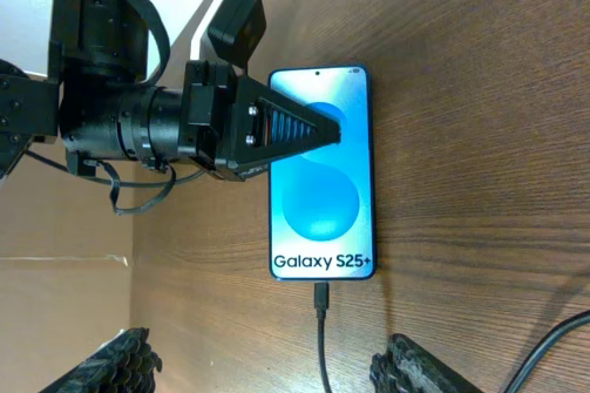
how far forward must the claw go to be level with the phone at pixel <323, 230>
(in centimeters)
16.9 cm.
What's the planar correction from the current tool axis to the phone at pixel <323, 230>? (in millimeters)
38 mm to the right, then 55 mm down.
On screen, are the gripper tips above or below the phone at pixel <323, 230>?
Below.
